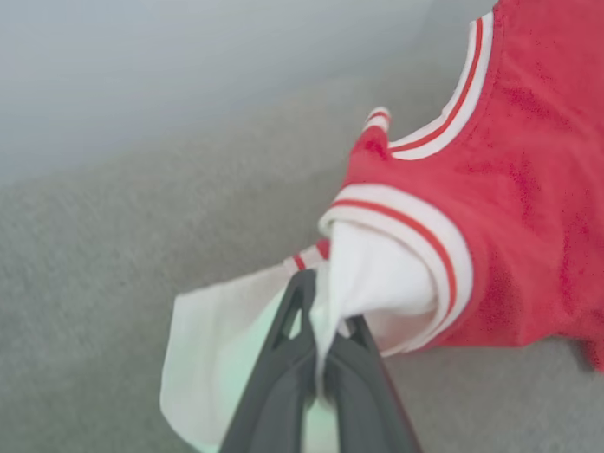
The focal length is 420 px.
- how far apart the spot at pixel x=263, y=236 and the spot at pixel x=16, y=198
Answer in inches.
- They're about 4.7 in apart.
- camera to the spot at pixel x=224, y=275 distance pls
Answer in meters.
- Roughly 0.205 m from the viewpoint.
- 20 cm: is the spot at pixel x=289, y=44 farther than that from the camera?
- yep
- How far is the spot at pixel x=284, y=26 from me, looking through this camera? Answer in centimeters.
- Close to 42.9 cm.
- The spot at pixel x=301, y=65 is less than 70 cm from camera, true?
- yep
